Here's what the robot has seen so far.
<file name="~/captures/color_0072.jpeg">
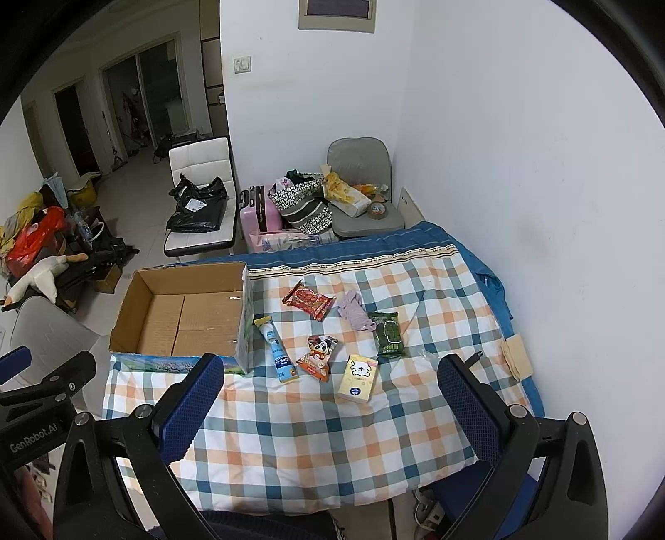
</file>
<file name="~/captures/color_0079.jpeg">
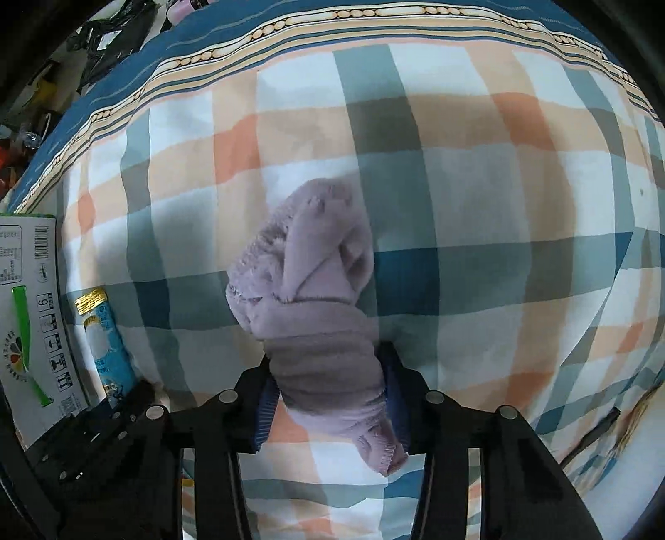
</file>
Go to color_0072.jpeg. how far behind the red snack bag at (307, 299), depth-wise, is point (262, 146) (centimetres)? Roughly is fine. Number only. 68
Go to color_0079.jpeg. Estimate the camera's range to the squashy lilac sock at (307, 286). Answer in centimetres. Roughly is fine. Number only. 9
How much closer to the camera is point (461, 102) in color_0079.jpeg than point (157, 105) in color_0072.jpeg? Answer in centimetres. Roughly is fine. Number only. 278
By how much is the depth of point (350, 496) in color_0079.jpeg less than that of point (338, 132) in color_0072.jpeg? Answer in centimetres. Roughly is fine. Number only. 121
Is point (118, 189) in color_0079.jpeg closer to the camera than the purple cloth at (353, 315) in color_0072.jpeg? Yes.
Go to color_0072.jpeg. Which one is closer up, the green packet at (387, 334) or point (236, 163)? green packet at (387, 334)
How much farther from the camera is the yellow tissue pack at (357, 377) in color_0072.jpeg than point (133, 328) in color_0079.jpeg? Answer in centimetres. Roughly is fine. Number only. 39
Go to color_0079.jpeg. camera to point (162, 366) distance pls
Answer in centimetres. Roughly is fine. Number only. 13
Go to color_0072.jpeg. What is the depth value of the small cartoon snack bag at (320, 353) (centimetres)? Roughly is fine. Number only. 55
